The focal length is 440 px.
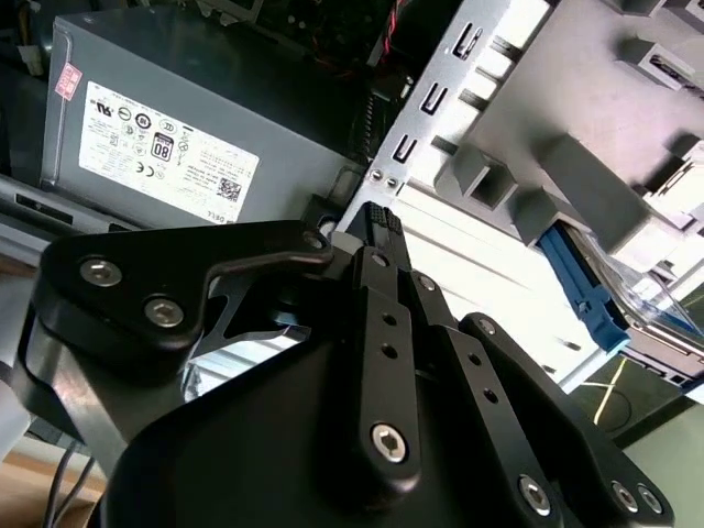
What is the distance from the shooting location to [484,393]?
87 mm

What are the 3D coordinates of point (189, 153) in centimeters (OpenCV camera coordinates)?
(-7.3, -4.9, 19.7)

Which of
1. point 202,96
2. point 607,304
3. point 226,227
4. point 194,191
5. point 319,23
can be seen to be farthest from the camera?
point 319,23

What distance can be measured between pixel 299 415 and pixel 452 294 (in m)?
0.375

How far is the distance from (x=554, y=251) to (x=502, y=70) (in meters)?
0.138

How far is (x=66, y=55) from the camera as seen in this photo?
17.7 cm

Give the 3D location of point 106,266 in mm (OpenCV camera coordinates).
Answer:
(-43, 1, 76)

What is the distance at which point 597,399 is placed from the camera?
1.584 metres

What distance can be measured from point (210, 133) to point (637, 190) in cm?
33.1

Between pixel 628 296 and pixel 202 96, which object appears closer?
pixel 202 96

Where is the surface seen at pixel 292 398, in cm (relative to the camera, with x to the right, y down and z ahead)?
(-1.0, 2.3, 7.3)

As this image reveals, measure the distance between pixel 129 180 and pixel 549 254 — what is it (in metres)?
0.283

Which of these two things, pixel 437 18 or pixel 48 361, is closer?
pixel 48 361

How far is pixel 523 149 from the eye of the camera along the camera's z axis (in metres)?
0.341

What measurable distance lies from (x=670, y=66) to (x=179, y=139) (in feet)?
1.012

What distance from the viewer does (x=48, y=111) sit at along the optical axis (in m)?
0.191

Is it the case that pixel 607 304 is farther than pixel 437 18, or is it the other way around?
pixel 607 304

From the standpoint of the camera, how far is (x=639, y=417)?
1701 mm

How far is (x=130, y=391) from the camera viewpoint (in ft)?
0.231

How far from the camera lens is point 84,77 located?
18.1 cm

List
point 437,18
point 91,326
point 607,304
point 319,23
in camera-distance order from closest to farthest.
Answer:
point 91,326
point 437,18
point 607,304
point 319,23

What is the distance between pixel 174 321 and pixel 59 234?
185 mm

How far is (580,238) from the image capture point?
1.050ft
